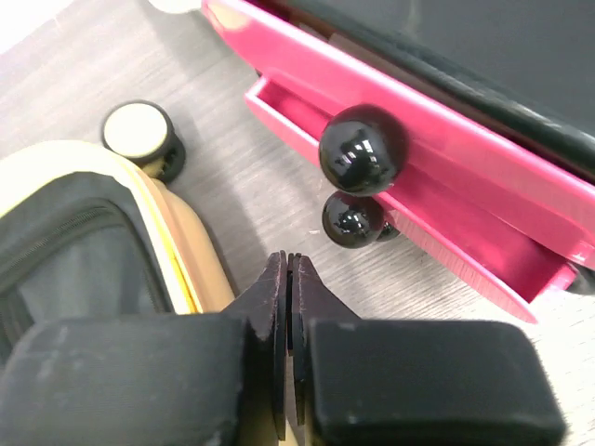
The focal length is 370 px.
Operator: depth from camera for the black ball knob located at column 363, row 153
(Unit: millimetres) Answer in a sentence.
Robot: The camera is separated from the black ball knob located at column 363, row 153 by 113 millimetres.
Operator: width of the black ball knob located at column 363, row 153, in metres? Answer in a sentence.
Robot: The width across the black ball knob located at column 363, row 153 works out to 0.028 metres.
